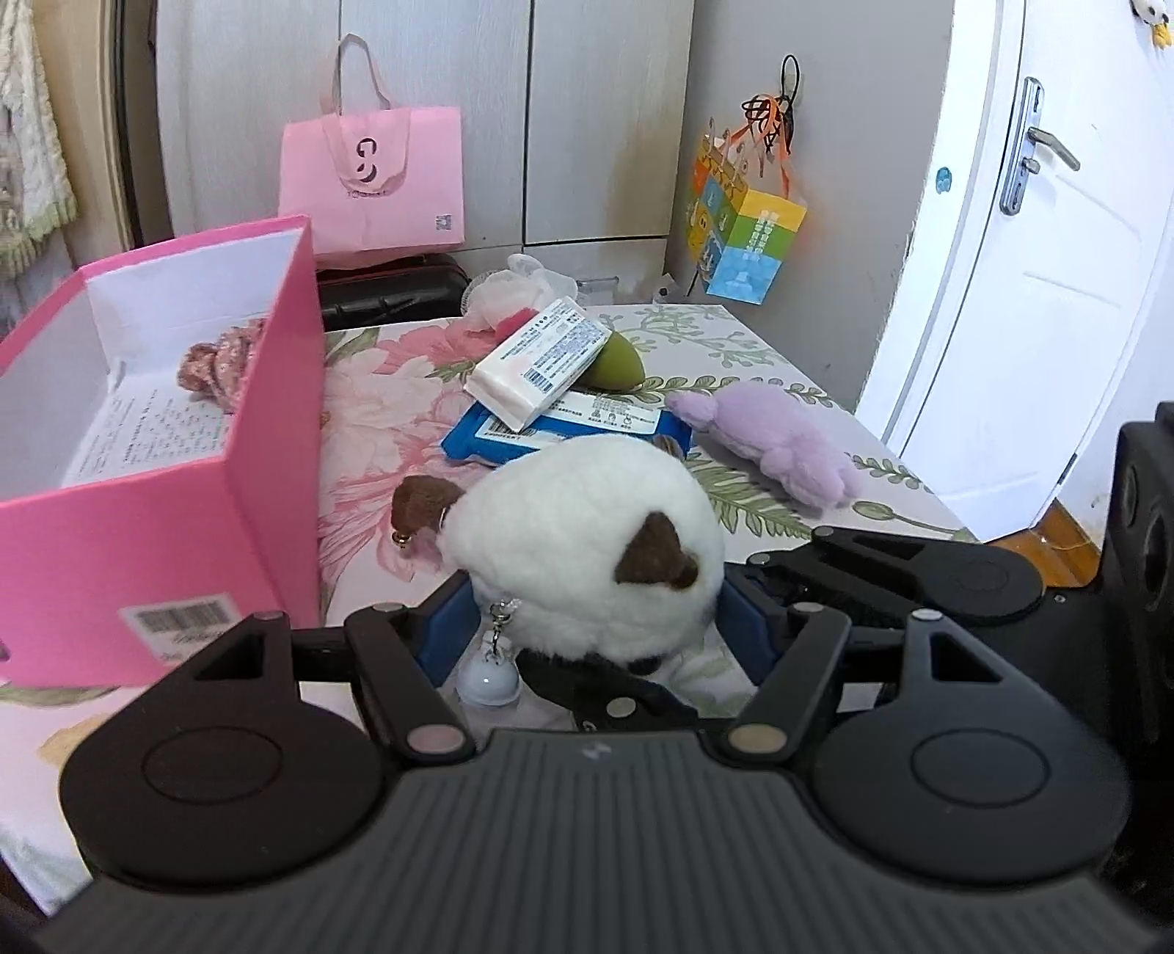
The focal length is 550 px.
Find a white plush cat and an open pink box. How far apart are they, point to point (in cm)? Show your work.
White plush cat: pixel (579, 543), depth ≈ 13.3 cm
Open pink box: pixel (243, 470), depth ≈ 13.7 cm
Difference across the image ≈ 10.1 cm
Depth difference = 13.7 − 13.3 = 0.4 cm
Straight-line distance = √(difference across the image² + depth difference²) = √(10.1² + 0.4²) = 10.1 cm
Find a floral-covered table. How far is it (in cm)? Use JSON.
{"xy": [382, 388], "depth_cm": 35.1}
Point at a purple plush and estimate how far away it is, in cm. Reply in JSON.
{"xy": [777, 439], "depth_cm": 28.8}
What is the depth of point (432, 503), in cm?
18.7
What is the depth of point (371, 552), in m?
0.242
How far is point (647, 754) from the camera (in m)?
0.056
